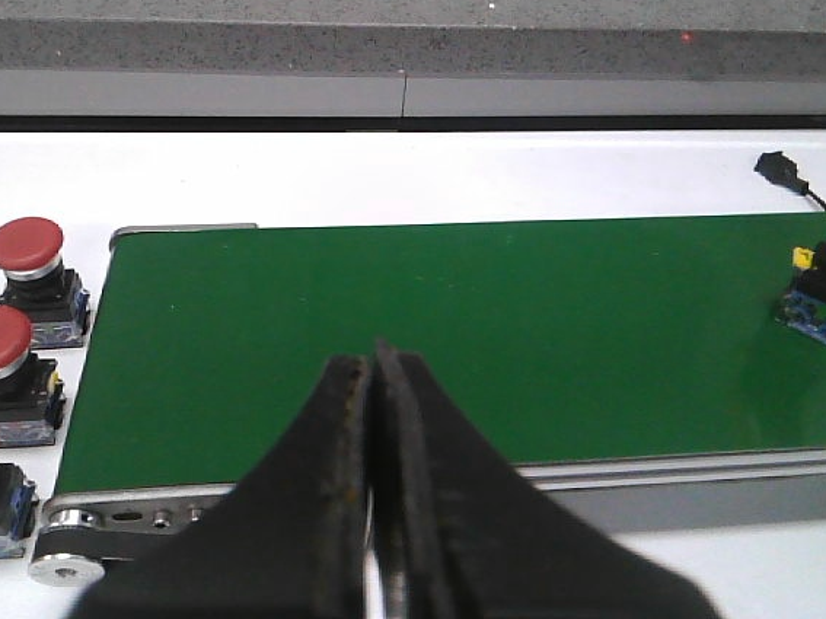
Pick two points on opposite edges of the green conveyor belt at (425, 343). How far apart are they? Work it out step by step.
Physical size: about 33.5 cm
Edge pixels: (86, 364), (774, 322)
Apparent size = sqrt((774 - 86)^2 + (364 - 322)^2) = 689 px
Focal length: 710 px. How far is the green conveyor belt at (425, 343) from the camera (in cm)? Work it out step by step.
Distance = focal length * physical size / apparent size = 710 * 33.5 / 689 = 34.5 cm
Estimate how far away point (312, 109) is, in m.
0.577
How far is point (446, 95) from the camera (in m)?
0.573
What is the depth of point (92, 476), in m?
0.290
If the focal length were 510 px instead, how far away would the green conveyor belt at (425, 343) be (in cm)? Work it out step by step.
Distance = focal length * physical size / apparent size = 510 * 33.5 / 689 = 24.8 cm
